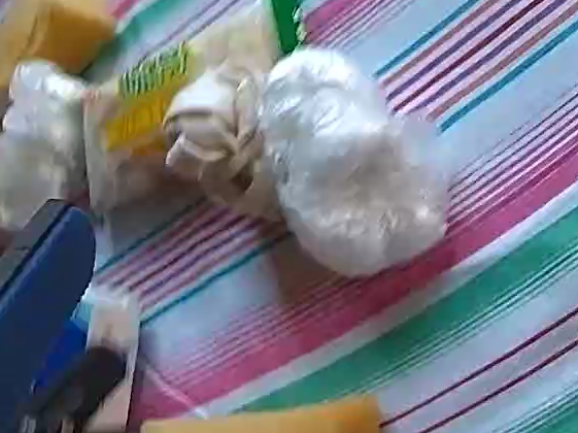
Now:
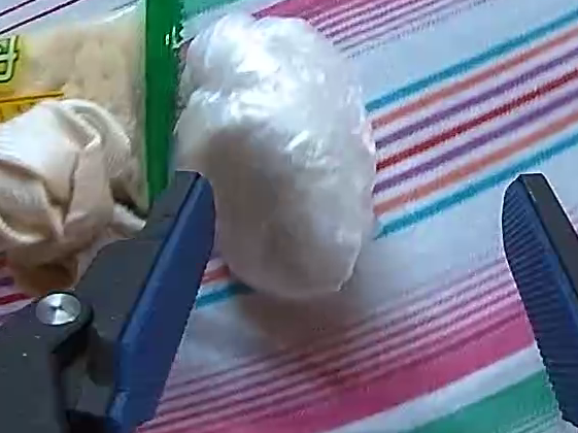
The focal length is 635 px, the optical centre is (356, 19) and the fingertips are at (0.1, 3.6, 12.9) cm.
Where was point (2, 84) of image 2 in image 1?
[178, 77]
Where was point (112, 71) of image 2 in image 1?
[255, 46]
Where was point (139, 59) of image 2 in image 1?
[272, 34]
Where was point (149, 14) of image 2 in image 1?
[274, 3]
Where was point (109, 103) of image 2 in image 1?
[256, 64]
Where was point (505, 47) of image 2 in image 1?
out of view
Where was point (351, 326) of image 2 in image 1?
[453, 186]
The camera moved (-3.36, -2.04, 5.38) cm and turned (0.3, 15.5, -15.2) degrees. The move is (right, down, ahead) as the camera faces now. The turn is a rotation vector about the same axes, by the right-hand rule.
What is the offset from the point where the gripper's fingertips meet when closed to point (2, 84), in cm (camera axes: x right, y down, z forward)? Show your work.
Match in image 1: (178, 77)
Lens distortion: too large to triangulate
Estimated depth ≈ 14.8 cm
Right of the camera ≈ -9.3 cm
Down from the camera ≈ 1.7 cm
From the fingertips = (right, down, depth) − fingertips = (-9.3, 1.7, 14.8) − (0.1, 3.6, 12.9) = (-9.4, -1.9, 1.9) cm
Between the fingers? no
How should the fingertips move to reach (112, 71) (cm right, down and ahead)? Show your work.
Match in image 1: (255, 46)
Lens distortion: significant, but it mostly cancels in the depth
With the camera's turn undone = (255, 46) rotated by (-0.3, -15.5, 15.2) degrees = (64, -2)
Parallax in y = -2 − 71 = -73 px
Pixels from centre = -2 − 19 = -21 px
Depth = (focal length × move down − pixels from centre × move ahead) / parallax = (635 × (-2.04) − (-21) × 5.38) / (-73) = (-1295.4 − (-112.98)) / (-73) = -1182.42 / (-73) = 16.2 cm
Right of the camera ≈ -6.6 cm
Down from the camera ≈ 1.4 cm
From the fingertips = (right, down, depth) − fingertips = (-6.6, 1.4, 16.2) − (0.1, 3.6, 12.9) = (-6.7, -2.2, 3.3) cm
Between the fingers? no
